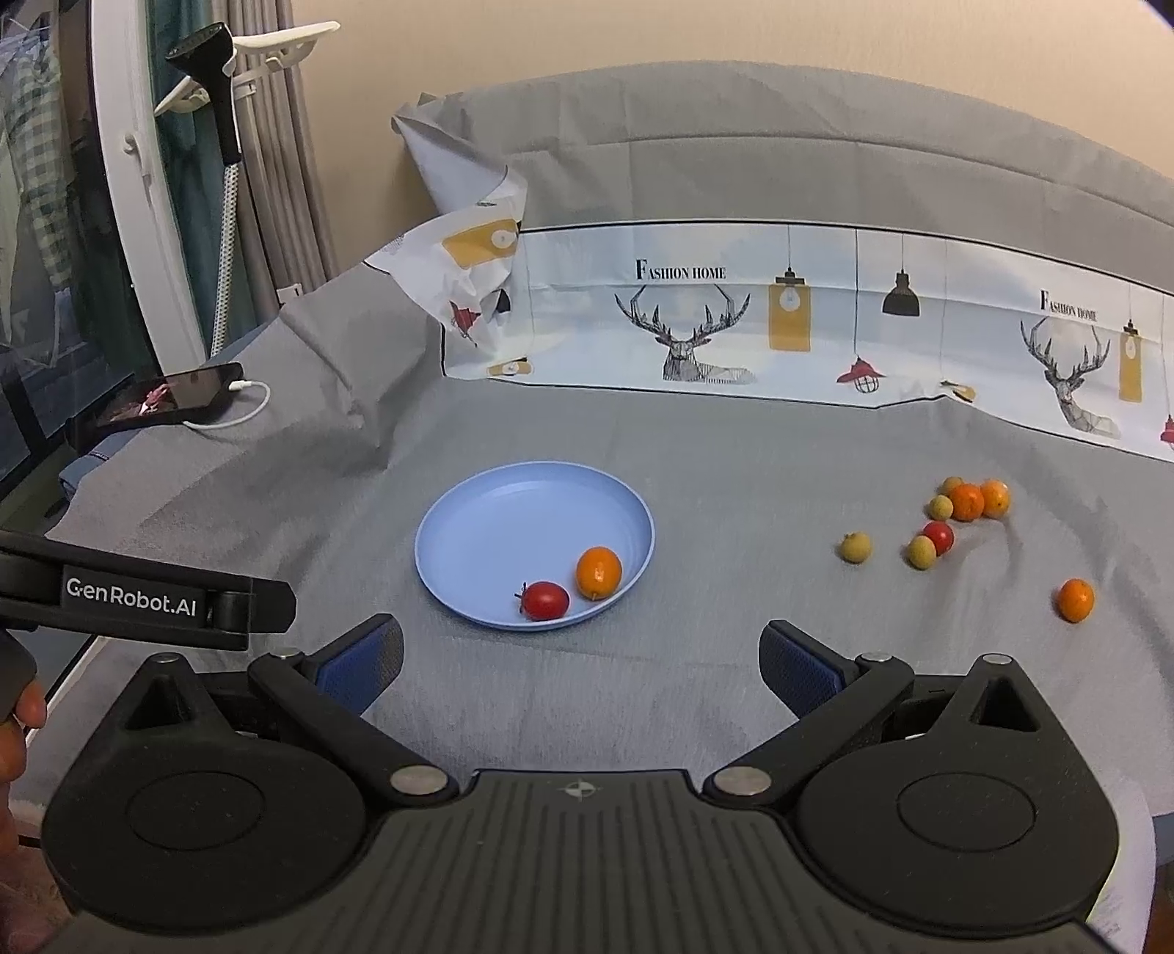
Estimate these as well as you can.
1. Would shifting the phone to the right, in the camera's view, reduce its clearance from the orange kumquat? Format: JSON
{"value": "yes"}
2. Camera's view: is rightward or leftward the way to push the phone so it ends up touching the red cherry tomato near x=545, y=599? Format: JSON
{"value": "rightward"}
